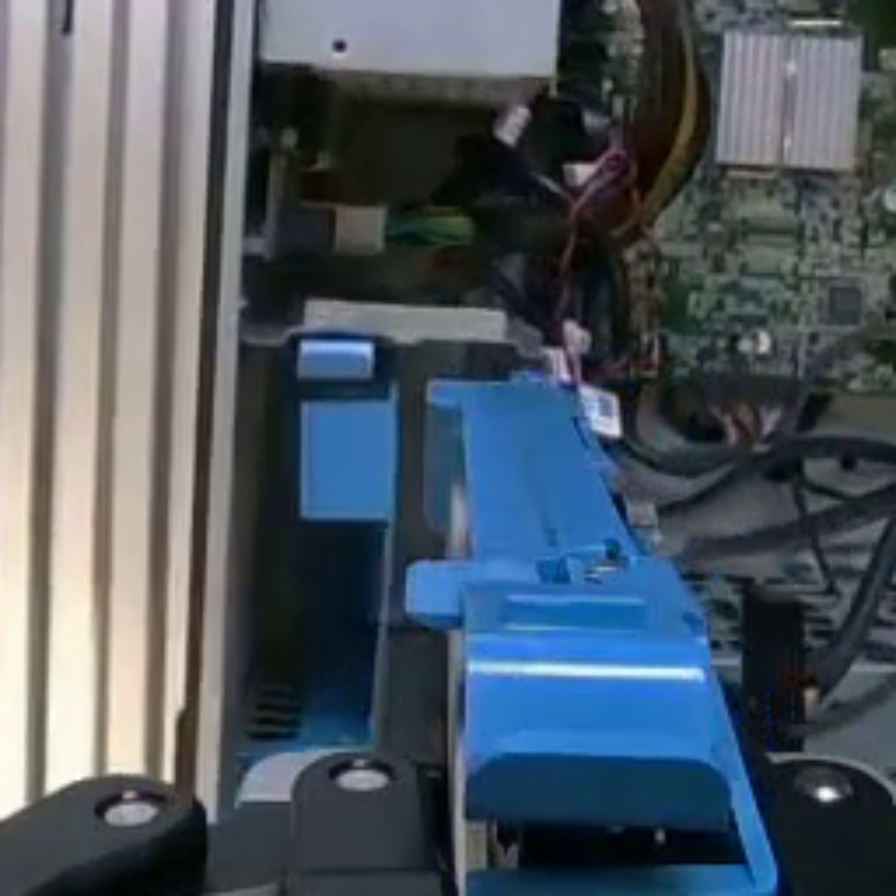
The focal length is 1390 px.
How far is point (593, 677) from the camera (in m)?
0.104
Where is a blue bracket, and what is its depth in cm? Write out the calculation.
Location: (596, 729)
Opposite edges: (457, 743), (722, 695)
Size in pixels = √((722 - 457)² + (743 - 695)²) = 269 px
Real size ≈ 2.0 cm
Depth = focal length · real size / size in pixels = 1390 · 2.0 / 269 = 10.3 cm
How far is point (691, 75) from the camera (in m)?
0.375
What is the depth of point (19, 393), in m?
0.477
